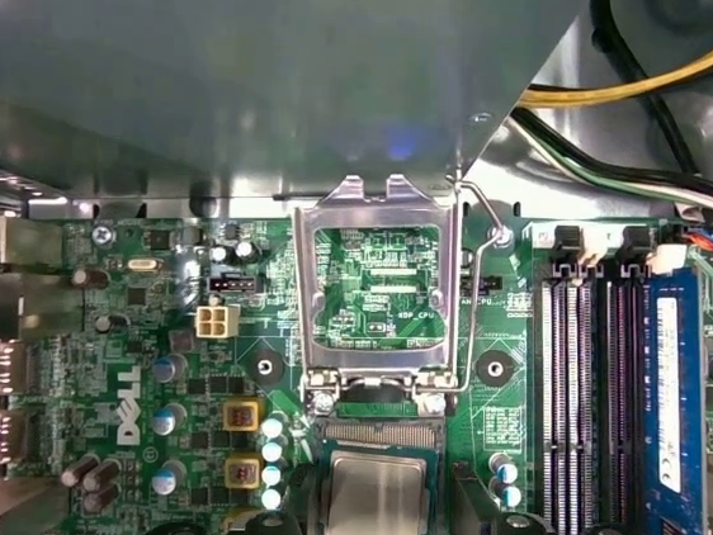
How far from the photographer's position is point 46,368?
0.169 m

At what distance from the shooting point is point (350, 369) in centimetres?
15.7

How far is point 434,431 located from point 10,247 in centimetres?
14.0

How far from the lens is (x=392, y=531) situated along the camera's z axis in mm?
154

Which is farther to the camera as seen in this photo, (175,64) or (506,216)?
(506,216)

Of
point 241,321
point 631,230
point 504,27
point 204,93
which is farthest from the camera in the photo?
point 241,321

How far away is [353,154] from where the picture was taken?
0.416ft

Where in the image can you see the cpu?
(376, 505)

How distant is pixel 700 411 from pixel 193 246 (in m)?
0.156

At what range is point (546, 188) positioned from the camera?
174 millimetres

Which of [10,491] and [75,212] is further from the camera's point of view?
[75,212]

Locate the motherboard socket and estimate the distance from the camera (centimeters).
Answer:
(378,434), 15.9 centimeters

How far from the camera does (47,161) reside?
13.4 centimetres

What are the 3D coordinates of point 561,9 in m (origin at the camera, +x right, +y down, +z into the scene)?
(0.026, -0.033, 0.065)

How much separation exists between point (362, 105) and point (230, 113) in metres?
0.026

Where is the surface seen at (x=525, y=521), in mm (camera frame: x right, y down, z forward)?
(37, 55, 106)

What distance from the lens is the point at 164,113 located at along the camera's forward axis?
0.101 m

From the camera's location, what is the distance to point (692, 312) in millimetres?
131

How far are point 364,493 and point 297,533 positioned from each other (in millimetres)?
56
